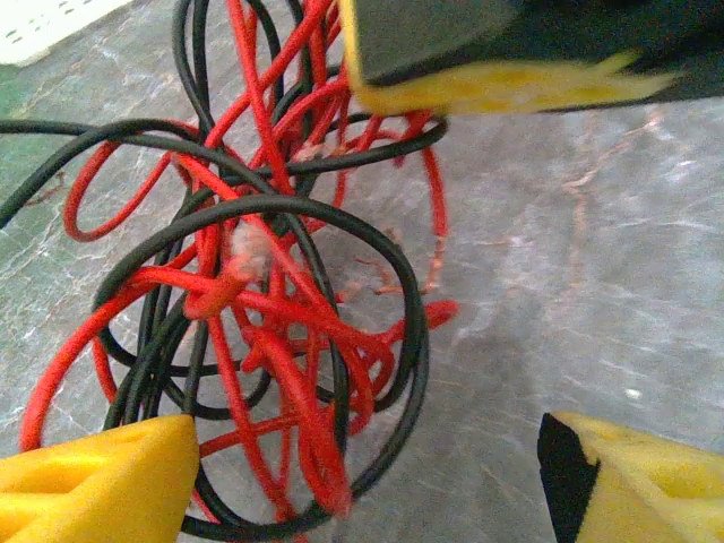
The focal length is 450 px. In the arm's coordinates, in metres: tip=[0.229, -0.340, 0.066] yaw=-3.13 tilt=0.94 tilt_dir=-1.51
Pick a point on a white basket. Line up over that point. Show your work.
White basket: at (34, 25)
Where the gripper would land: (376, 460)
Error right in the picture ~ -0.175 m
Error up in the picture ~ 0.214 m
Picture right, in the arm's axes = (cos(yaw), sin(yaw)) = (cos(-3.13), sin(-3.13)) = (-1.000, -0.012)
Picture up, in the arm's axes = (-sin(yaw), cos(yaw)) = (0.012, -1.000)
Move = error right * picture right + error up * picture up = -0.175 * (-1.000, -0.012) + 0.214 * (0.012, -1.000) = (0.178, -0.212) m
Target = tip + move = (0.229, -0.340) + (0.178, -0.212) = (0.407, -0.552) m
Distance to move = sqrt(0.178**2 + (-0.212)**2) = 0.277 m
Lined up before the move (within 0.02 m)? 0.277 >= 0.02, so no
